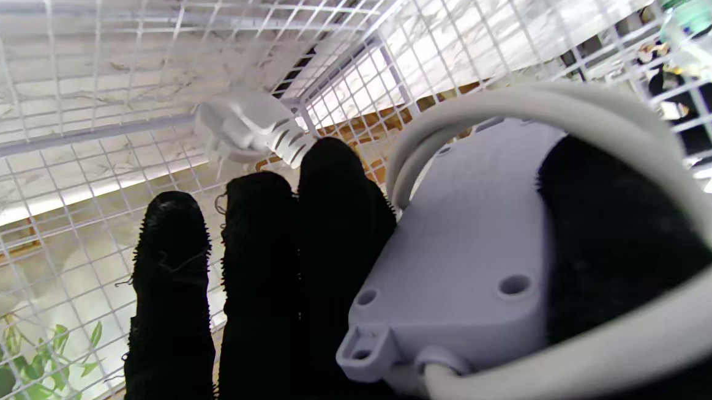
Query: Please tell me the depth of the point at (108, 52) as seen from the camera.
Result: The depth is 15.8 cm.
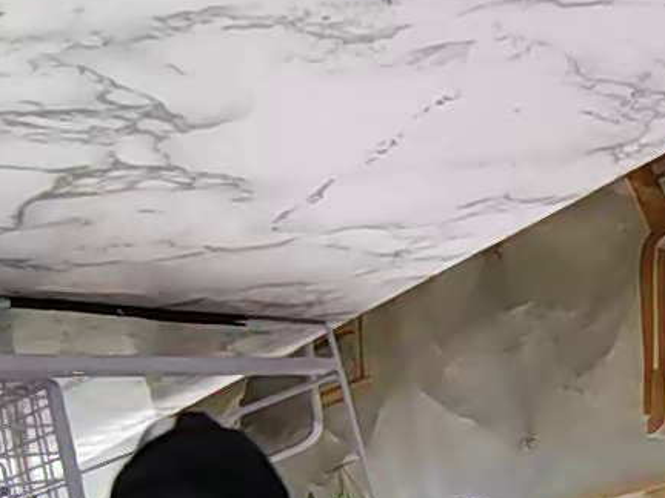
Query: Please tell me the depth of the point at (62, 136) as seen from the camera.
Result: The depth is 29.0 cm.
